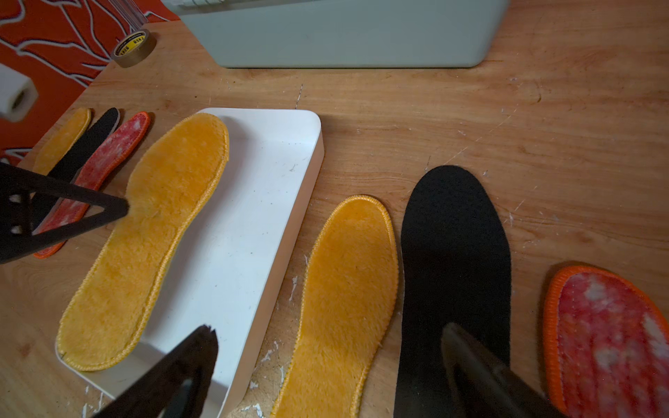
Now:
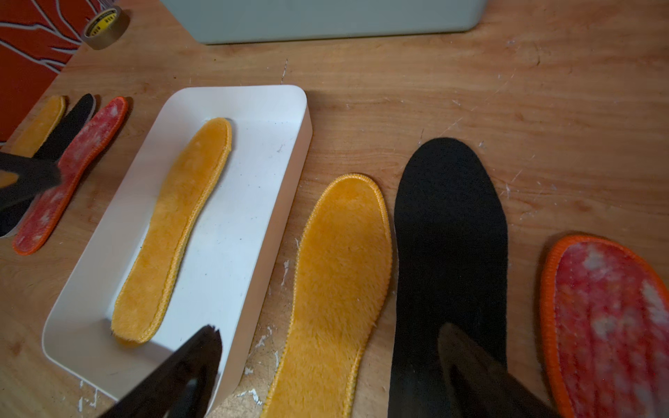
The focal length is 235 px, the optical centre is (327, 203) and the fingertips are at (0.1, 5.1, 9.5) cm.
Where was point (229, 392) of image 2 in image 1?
[233, 405]
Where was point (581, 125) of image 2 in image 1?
[581, 160]
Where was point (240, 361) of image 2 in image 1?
[246, 374]
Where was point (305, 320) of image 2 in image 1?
[312, 336]
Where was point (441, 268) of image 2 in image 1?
[446, 291]
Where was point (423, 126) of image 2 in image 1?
[430, 153]
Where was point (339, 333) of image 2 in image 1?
[345, 351]
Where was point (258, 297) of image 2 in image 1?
[267, 311]
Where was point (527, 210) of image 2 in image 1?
[530, 239]
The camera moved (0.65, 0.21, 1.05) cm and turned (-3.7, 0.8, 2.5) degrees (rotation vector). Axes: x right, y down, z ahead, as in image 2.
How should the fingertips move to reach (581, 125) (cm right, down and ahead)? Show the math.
In image 1: (581, 160)
Lens distortion: small
Corrected for the turn = (581, 160) rotated by (3.7, -0.8, -2.5) degrees = (575, 134)
Parallax in y = 134 - 125 = 9 px, too small to triangulate
Depth by eye ≈ 19.6 cm
Right of the camera ≈ 21.3 cm
Down from the camera ≈ -6.1 cm
From the fingertips = (right, down, depth) - fingertips = (21.3, -6.1, 19.6) - (0.1, 5.1, 9.5) = (21.2, -11.2, 10.1) cm
Would the fingertips close on that exact spot? no
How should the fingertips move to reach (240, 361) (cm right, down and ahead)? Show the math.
In image 1: (246, 374)
Lens distortion: small
Corrected for the turn = (246, 374) rotated by (3.7, -0.8, -2.5) degrees = (253, 356)
Parallax in x = 253 - 240 = 13 px
Pixels from centre = 253 - 327 = -74 px
Depth = (focal length · move right - pixels from centre · move ahead) / parallax = (235 · 0.65 - (-74) · 1.05) / 13 = (152.75 - (-77.7)) / 13 = 230.45 / 13 = 17.7 cm
Right of the camera ≈ -6.6 cm
Down from the camera ≈ 11.1 cm
From the fingertips = (right, down, depth) - fingertips = (-6.6, 11.1, 17.7) - (0.1, 5.1, 9.5) = (-6.7, 6.0, 8.2) cm
Would the fingertips close on that exact spot? no
